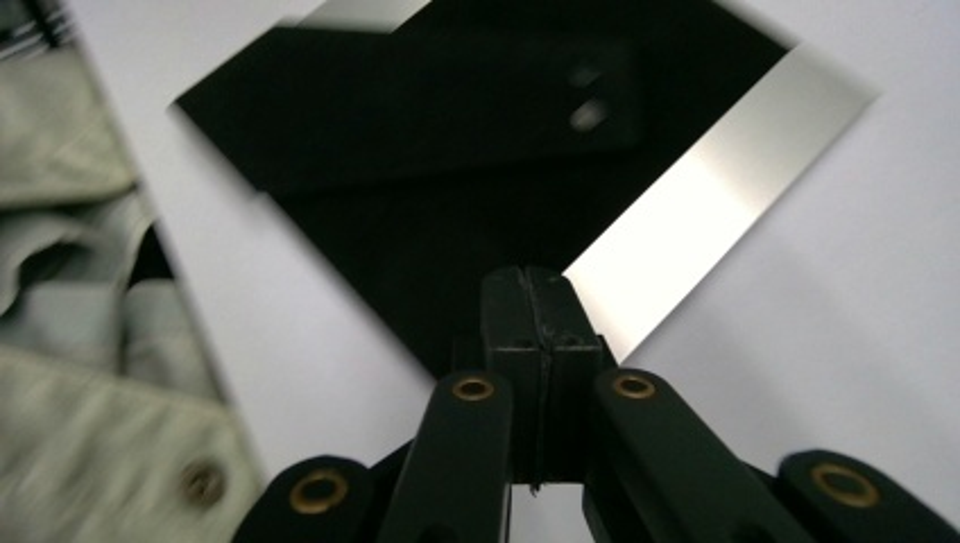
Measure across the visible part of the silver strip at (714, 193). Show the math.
Real size ≈ 2.9 cm
Edges: (680, 159), (748, 227)
Size in pixels = sqrt((748 - 680)^2 + (227 - 159)^2) = 96 px
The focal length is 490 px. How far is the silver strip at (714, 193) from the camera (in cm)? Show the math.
Depth = focal length * real size / size in pixels = 490 * 2.9 / 96 = 14.8 cm
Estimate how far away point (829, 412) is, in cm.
13.2
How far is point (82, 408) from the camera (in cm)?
16.8
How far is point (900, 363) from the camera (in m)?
0.134
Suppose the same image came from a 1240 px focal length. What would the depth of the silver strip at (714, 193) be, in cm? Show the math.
Depth = focal length * real size / size in pixels = 1240 * 2.9 / 96 = 37.5 cm
